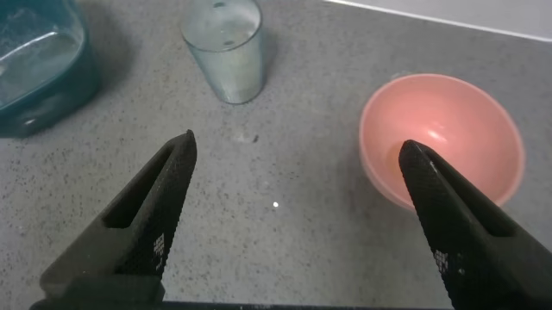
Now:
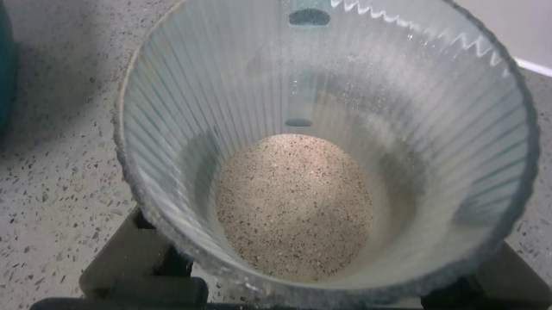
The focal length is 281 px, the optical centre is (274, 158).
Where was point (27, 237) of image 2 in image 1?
[131, 115]
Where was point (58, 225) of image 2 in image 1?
[142, 108]
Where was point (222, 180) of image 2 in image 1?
hidden
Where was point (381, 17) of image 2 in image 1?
out of view
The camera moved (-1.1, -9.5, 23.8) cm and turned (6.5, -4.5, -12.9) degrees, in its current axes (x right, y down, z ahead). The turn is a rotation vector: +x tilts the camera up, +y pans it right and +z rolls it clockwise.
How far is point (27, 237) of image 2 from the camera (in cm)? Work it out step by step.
Same point in image 1: (131, 115)
Lens distortion: small
Without the rotation = (131, 115) rotated by (-6.5, 4.5, 12.9) degrees = (169, 121)
Disparity in x = 169 - 27 = 142 px
Pixels from centre = 169 - 274 = -105 px
Depth = (focal length * move right - pixels from centre * move ahead) / disparity = (281 * (-1.1) - (-105) * 23.8) / 142 = (-309.1 - (-2499)) / 142 = 2189.9 / 142 = 15.4 cm
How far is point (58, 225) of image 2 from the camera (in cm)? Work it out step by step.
Same point in image 1: (142, 108)
Lens distortion: small
Without the rotation = (142, 108) rotated by (-6.5, 4.5, 12.9) degrees = (180, 117)
Disparity in x = 180 - 58 = 122 px
Pixels from centre = 180 - 274 = -94 px
Depth = (focal length * move right - pixels from centre * move ahead) / disparity = (281 * (-1.1) - (-94) * 23.8) / 122 = (-309.1 - (-2237.2)) / 122 = 1928.1 / 122 = 15.8 cm
